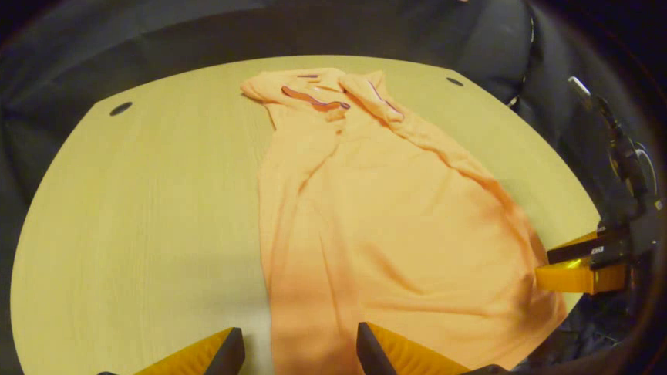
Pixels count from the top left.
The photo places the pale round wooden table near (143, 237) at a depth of 0.189 meters.
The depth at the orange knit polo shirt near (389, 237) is 0.220 meters.
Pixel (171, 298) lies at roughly 0.153 meters from the camera.
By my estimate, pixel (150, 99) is 0.422 meters from the camera.
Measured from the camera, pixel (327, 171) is 0.268 meters away.
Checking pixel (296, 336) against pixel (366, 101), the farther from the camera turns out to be pixel (366, 101).
